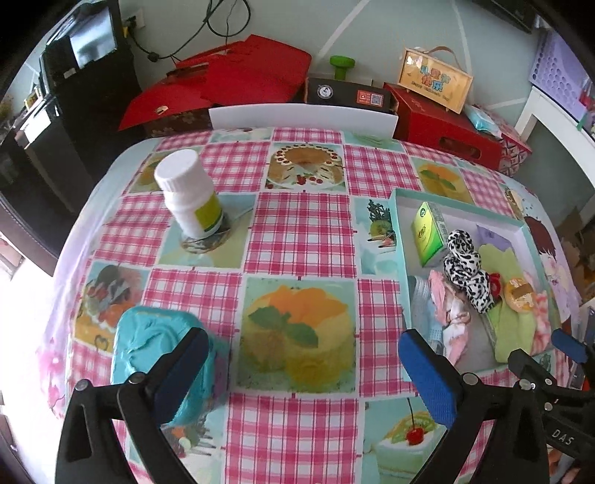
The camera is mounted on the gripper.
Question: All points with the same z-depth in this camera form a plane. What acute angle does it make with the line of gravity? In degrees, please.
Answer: 57°

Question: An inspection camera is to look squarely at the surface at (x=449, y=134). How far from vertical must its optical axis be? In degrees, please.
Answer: 71°

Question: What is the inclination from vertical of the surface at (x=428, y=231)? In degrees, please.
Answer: 7°

